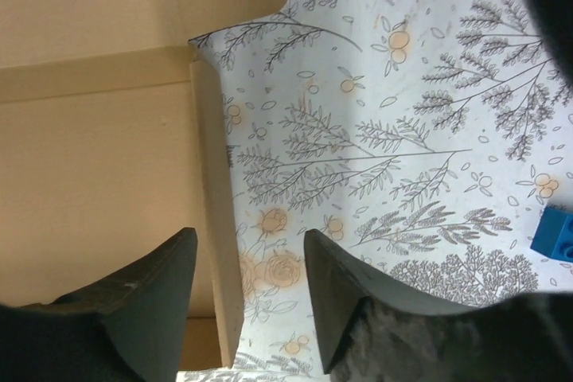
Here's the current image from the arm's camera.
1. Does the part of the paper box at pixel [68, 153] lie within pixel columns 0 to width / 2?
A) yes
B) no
A) yes
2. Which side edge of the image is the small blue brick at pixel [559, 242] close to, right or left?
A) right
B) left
A) right
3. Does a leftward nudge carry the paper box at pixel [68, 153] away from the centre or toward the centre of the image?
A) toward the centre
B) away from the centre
B) away from the centre
